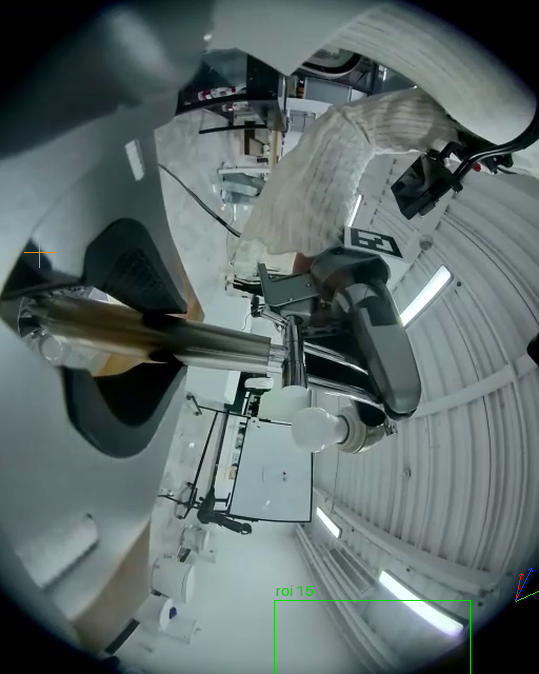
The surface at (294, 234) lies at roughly 125 mm from the camera.
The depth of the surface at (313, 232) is 125 mm.
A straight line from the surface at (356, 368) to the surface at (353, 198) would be 141 mm long.
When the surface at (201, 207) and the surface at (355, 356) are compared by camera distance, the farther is the surface at (201, 207).
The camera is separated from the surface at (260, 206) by 117 mm.
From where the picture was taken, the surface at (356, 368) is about 98 mm away.
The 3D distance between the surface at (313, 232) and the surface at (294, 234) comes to 18 mm.
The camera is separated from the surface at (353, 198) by 101 mm.
